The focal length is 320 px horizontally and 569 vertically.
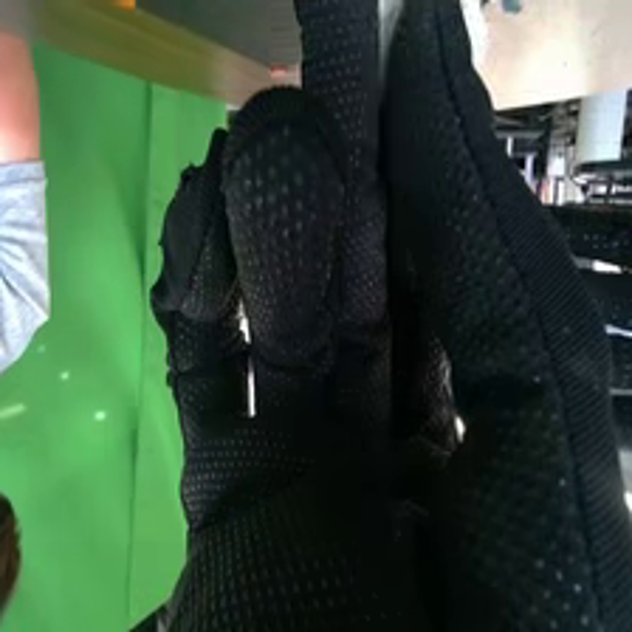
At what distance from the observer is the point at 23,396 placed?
87.6 centimetres

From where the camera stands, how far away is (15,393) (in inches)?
33.93
